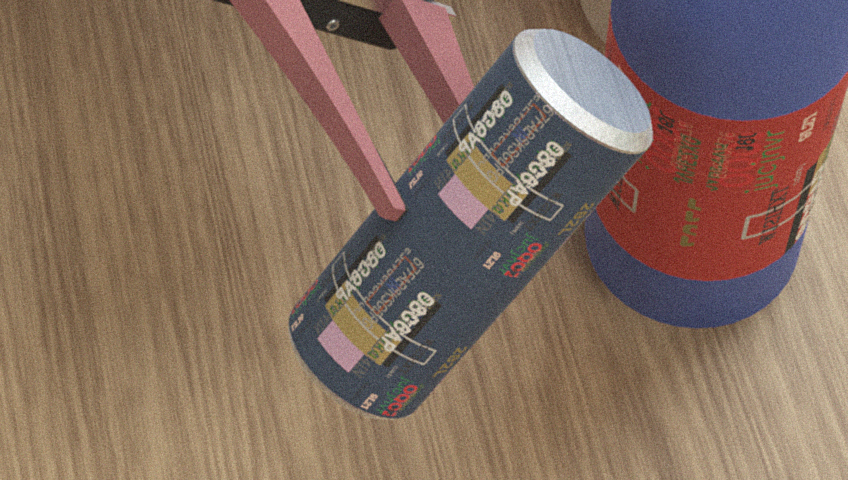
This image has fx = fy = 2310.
**Question:** What is the depth value of the can at <470, 224>?
**Answer:** Roughly 708mm from the viewpoint.

**Question:** How far is the spot at pixel <229, 3> from me, looking through this camera?
**Answer:** 801mm.

**Question:** From the camera, how far is the spot at pixel <348, 414>?
**Answer:** The spot at pixel <348, 414> sits about 906mm away.

**Question:** Estimate the camera's range to the spot at pixel <436, 71>.
**Answer:** Roughly 802mm from the viewpoint.

**Question:** How far does the spot at pixel <30, 331> sit from the can at <470, 224>?
**Answer:** About 279mm.

**Question:** From the camera, how far is the spot at pixel <50, 447>?
**Answer:** That's 899mm.

**Question:** Is the spot at pixel <683, 333> less than 2100mm out from the lens? True or false?
**Answer:** True

**Question:** Compute the norm of the vector from the spot at pixel <348, 414> to the spot at pixel <436, 71>.
**Answer:** My estimate is 168mm.

